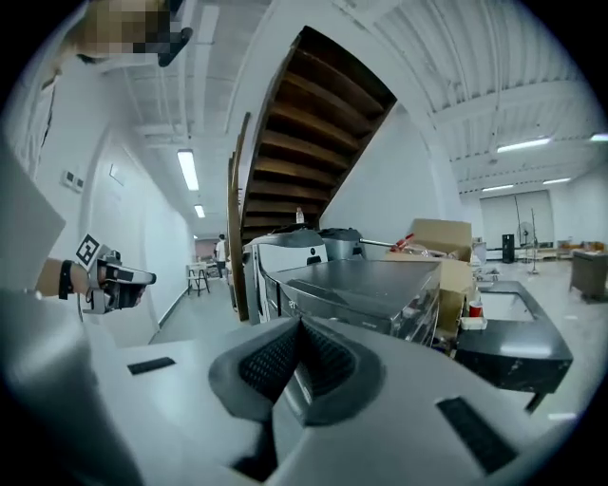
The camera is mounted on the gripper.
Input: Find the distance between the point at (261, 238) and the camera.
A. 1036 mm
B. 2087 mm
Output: A
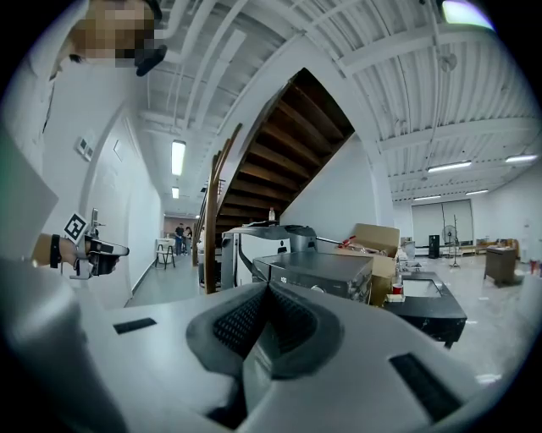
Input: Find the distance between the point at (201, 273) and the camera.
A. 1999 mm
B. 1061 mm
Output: A
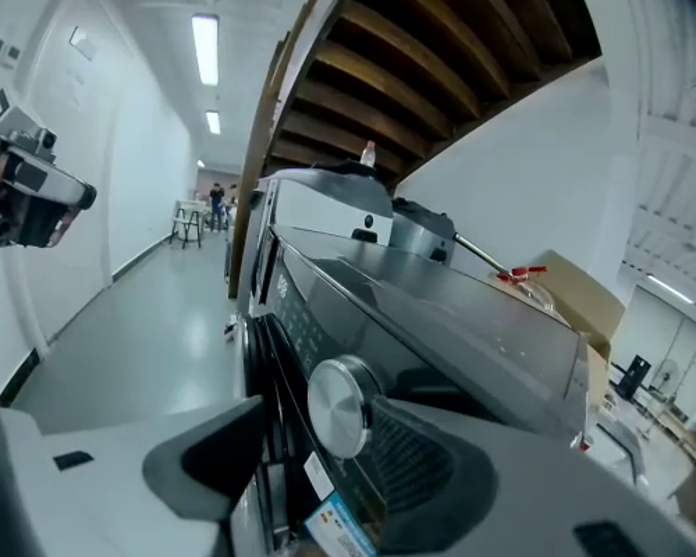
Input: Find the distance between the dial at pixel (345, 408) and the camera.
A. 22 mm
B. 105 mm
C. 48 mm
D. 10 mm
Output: B
